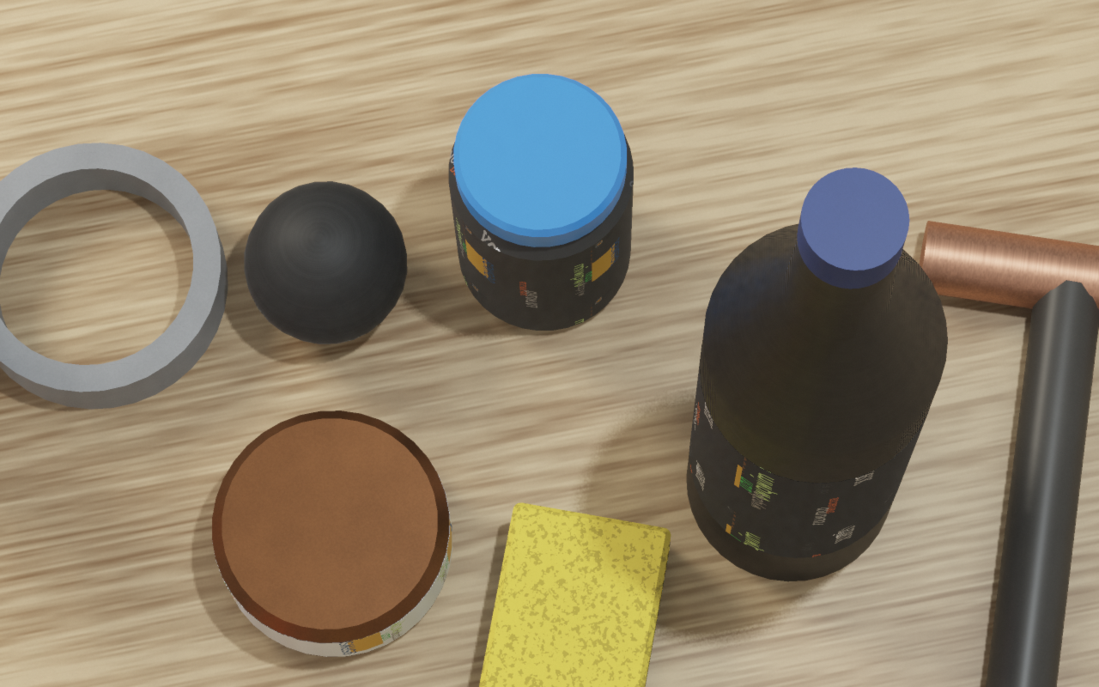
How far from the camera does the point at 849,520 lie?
1.072 m

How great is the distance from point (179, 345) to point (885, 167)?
274 millimetres

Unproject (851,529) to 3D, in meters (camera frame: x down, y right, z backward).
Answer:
(0.064, 0.104, -1.088)

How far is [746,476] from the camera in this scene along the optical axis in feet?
3.382

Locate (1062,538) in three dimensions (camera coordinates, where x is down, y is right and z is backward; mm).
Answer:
(70, 183, -1132)

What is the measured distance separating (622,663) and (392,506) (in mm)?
99

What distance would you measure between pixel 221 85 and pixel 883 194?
1.320 ft

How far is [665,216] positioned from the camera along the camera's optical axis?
1193 mm

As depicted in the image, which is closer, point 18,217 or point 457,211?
point 457,211

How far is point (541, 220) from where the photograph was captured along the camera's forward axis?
3.531 feet

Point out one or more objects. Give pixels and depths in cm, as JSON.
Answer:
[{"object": "jar", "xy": [542, 202], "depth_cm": 107.8}, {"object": "can", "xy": [332, 533], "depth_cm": 112.4}]

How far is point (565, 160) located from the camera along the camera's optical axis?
3.550 ft

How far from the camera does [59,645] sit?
3.772ft

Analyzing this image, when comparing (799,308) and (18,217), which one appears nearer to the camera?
(799,308)

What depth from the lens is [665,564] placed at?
1.130m

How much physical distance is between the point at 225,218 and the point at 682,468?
19.7 cm

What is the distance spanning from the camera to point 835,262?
0.871 meters

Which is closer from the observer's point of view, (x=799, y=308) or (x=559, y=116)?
(x=799, y=308)
